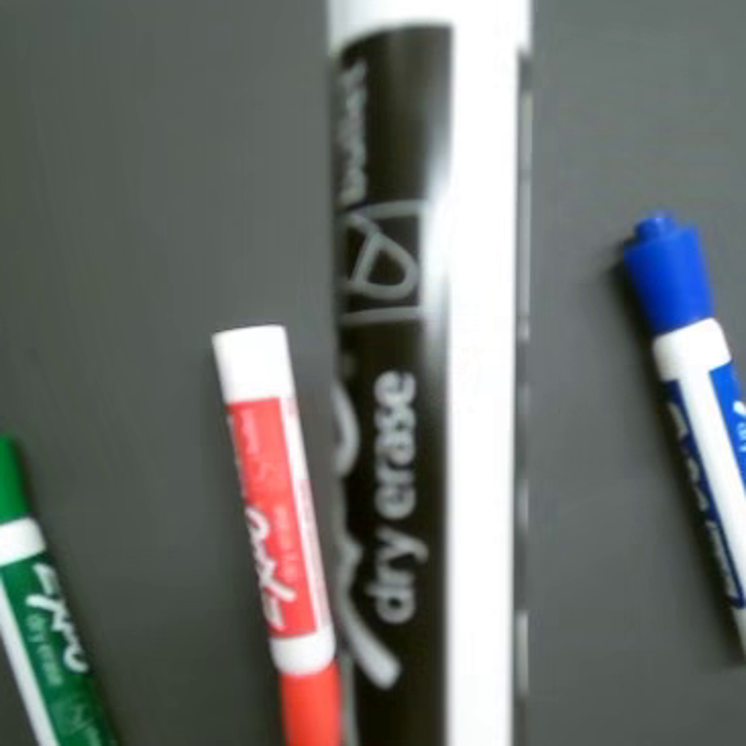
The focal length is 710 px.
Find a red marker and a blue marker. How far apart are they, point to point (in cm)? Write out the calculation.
Red marker: pixel (280, 539), depth ≈ 18.5 cm
Blue marker: pixel (718, 437), depth ≈ 17.7 cm
Gap across the image ≈ 11.4 cm
Depth gap = 18.5 - 17.7 = 0.8 cm
Distance = √(gap across the image² + depth gap²) = √(11.4² + 0.8²) = 11.4 cm
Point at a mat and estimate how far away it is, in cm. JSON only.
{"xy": [84, 202], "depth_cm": 19.4}
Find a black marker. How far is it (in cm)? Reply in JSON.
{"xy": [424, 469], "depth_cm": 6.1}
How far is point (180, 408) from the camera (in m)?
0.201
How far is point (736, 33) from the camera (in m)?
0.184
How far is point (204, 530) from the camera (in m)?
0.205
